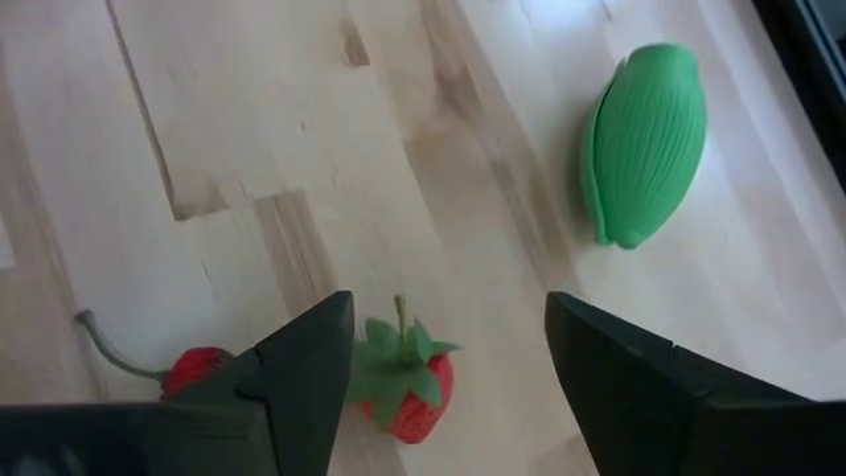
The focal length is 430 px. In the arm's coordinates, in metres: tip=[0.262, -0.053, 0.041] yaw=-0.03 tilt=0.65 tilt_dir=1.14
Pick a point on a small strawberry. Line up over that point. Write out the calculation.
Small strawberry: pixel (406, 392)
Where the gripper would land: (402, 320)
Offset right in the picture: about -0.008 m
Offset up in the picture: about -0.022 m
Picture right, in the arm's axes = (cos(yaw), sin(yaw)) = (cos(-0.03), sin(-0.03)) = (1.000, -0.030)
Picture up, in the arm's axes = (-sin(yaw), cos(yaw)) = (0.030, 1.000)
Move = offset right * picture right + offset up * picture up = -0.008 * (1.000, -0.030) + (-0.022) * (0.030, 1.000) = (-0.009, -0.022) m
Target = tip + move = (0.262, -0.053) + (-0.009, -0.022) = (0.253, -0.075) m
Distance to move = sqrt((-0.009)^2 + (-0.022)^2) = 0.024 m
Lined up already (within 0.02 m)? 0.024 >= 0.02, so no
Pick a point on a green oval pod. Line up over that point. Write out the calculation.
Green oval pod: pixel (645, 143)
Where the gripper would land: (402, 320)
Offset right in the picture: about 0.095 m
Offset up in the picture: about 0.072 m
Picture right, in the arm's axes = (cos(yaw), sin(yaw)) = (cos(-0.03), sin(-0.03)) = (1.000, -0.030)
Picture up, in the arm's axes = (-sin(yaw), cos(yaw)) = (0.030, 1.000)
Move = offset right * picture right + offset up * picture up = 0.095 * (1.000, -0.030) + 0.072 * (0.030, 1.000) = (0.097, 0.069) m
Target = tip + move = (0.262, -0.053) + (0.097, 0.069) = (0.359, 0.016) m
Distance to move = sqrt(0.097^2 + 0.069^2) = 0.119 m
Lined up already (within 0.02 m)? 0.119 >= 0.02, so no
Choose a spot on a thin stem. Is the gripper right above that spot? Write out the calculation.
Thin stem: pixel (114, 357)
Where the gripper would land: (402, 320)
Offset right in the picture: about -0.093 m
Offset up in the picture: about -0.014 m
Picture right, in the arm's axes = (cos(yaw), sin(yaw)) = (cos(-0.03), sin(-0.03)) = (1.000, -0.030)
Picture up, in the arm's axes = (-sin(yaw), cos(yaw)) = (0.030, 1.000)
Move = offset right * picture right + offset up * picture up = -0.093 * (1.000, -0.030) + (-0.014) * (0.030, 1.000) = (-0.093, -0.011) m
Target = tip + move = (0.262, -0.053) + (-0.093, -0.011) = (0.169, -0.064) m
Distance to move = sqrt((-0.093)^2 + (-0.011)^2) = 0.094 m
Lined up (within 0.02 m)? 0.094 >= 0.02, so no
